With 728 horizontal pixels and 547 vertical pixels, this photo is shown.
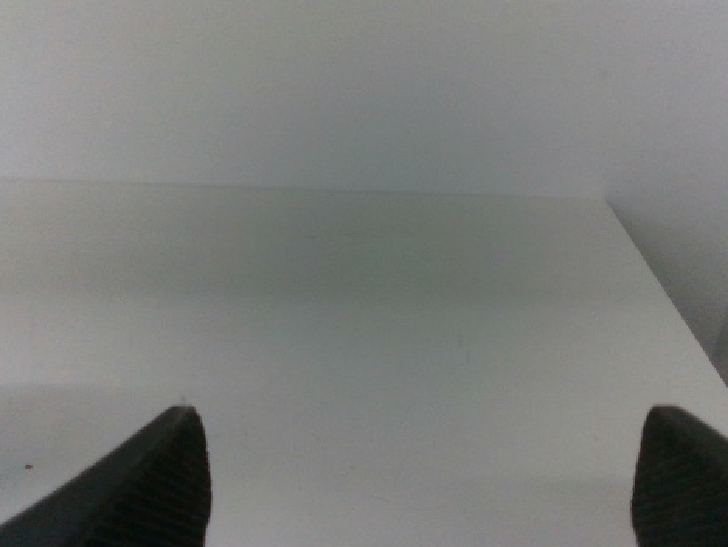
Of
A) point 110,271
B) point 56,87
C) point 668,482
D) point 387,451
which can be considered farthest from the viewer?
point 56,87

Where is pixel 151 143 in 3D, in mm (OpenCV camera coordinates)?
(-187, -114, 623)

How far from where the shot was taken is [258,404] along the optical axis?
15.20 inches

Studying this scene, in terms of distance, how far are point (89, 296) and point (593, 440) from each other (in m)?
0.334

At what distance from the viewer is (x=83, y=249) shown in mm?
539

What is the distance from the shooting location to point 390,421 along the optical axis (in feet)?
1.233

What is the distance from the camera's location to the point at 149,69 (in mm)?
589

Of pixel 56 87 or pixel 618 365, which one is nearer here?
pixel 618 365

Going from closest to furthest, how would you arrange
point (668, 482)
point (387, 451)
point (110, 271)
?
point (668, 482)
point (387, 451)
point (110, 271)

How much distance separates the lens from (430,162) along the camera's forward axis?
63.0 cm

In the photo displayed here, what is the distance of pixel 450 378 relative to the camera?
0.411 meters

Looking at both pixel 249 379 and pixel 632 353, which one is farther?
pixel 632 353

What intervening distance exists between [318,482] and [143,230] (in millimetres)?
311

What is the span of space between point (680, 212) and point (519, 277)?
232 mm

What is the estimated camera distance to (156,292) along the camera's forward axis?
485 mm

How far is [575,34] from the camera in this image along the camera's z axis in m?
0.571

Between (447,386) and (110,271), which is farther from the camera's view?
(110,271)

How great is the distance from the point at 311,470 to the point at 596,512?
136 millimetres

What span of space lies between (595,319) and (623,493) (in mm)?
156

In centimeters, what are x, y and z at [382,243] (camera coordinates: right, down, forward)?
(1.5, -2.4, 56.3)

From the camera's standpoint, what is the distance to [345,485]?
336mm

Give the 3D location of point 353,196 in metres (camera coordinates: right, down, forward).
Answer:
(-0.010, -0.071, 0.646)

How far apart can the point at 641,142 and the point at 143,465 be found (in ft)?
1.994
